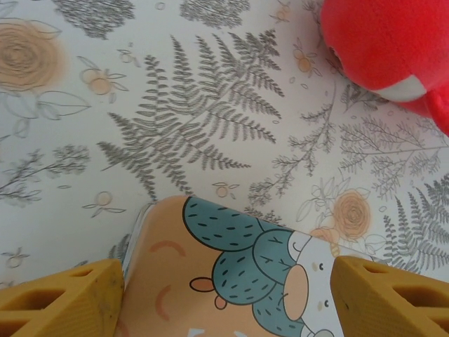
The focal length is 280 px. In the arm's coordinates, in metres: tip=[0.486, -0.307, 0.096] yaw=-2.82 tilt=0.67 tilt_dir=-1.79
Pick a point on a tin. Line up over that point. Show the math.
Tin: at (211, 281)
Going straight down, the gripper lands at: (213, 263)
Offset right in the picture: about -0.001 m
Offset up in the picture: about -0.007 m
Picture right, in the arm's axes = (cos(yaw), sin(yaw)) = (cos(-2.82), sin(-2.82)) = (-0.949, -0.316)
Picture up, in the arm's axes = (-sin(yaw), cos(yaw)) = (0.316, -0.949)
Move = offset right * picture right + offset up * picture up = -0.001 * (-0.949, -0.316) + (-0.007) * (0.316, -0.949) = (-0.001, 0.007) m
New position = tip + move = (0.486, -0.307) + (-0.001, 0.007) = (0.485, -0.300) m
Distance to move = sqrt((-0.001)^2 + 0.007^2) = 0.007 m
Already lined up (within 0.02 m)? 0.007 < 0.02, so yes
